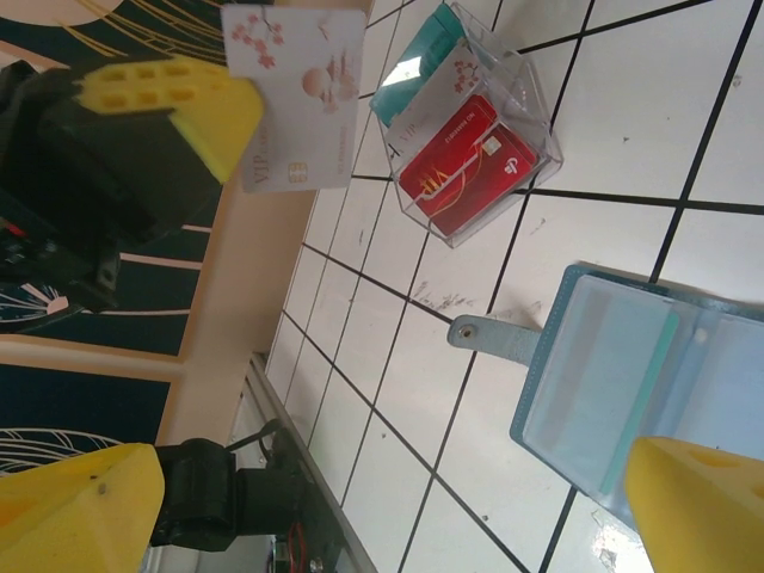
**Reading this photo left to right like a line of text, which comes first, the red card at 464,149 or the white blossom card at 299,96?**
the white blossom card

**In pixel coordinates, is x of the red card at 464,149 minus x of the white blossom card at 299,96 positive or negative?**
positive

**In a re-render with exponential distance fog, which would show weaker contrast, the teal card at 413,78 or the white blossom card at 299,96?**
the teal card

